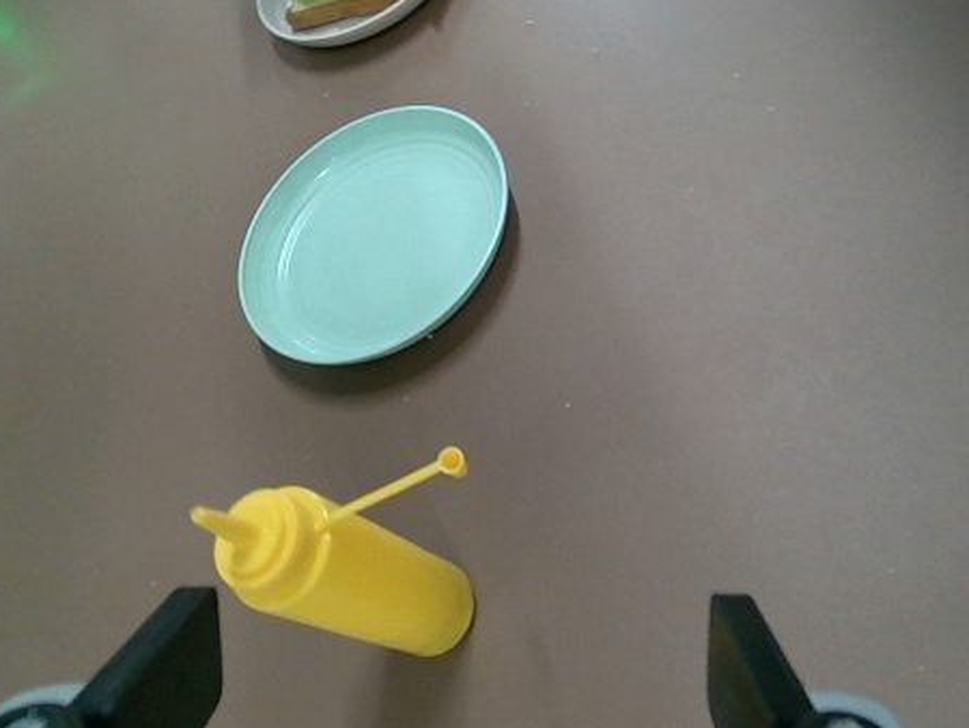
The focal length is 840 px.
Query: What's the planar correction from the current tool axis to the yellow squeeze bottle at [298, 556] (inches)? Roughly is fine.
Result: The gripper should go 3 in to the left and 2 in down.
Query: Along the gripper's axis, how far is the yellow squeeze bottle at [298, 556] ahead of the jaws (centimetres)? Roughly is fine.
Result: Something like 14 cm.
